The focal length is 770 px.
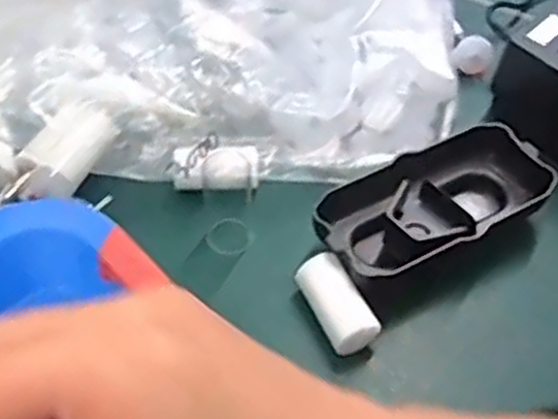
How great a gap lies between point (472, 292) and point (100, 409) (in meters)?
0.24

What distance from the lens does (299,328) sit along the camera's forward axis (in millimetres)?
337

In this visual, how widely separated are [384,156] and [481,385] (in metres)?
0.12

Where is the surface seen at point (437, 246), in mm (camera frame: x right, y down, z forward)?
(69, 16, 336)

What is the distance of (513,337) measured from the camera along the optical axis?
1.135 feet

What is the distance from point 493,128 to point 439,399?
135 millimetres

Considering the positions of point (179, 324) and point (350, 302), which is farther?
point (350, 302)

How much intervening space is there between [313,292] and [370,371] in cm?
4.1

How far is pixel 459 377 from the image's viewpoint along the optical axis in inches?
12.96

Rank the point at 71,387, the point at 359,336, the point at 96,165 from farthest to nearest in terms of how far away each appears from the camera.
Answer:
the point at 96,165 → the point at 359,336 → the point at 71,387

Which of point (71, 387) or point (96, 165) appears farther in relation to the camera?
point (96, 165)

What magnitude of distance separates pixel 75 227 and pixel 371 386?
0.449 feet

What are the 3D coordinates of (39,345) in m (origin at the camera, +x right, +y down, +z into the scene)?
(-0.052, 0.029, 0.166)

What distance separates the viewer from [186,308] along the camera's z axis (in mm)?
174

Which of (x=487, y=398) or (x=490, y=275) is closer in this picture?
(x=487, y=398)

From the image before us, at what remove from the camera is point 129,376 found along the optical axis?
0.15 metres

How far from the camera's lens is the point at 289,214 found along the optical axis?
36.5 cm

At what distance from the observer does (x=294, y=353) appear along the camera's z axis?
0.33 m

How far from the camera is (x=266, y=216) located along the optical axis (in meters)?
0.36

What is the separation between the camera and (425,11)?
1.460 ft

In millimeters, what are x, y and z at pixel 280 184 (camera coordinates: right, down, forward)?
(1, -12, 368)

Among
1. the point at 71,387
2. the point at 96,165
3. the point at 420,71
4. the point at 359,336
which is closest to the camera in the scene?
the point at 71,387

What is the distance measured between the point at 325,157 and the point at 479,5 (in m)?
0.18
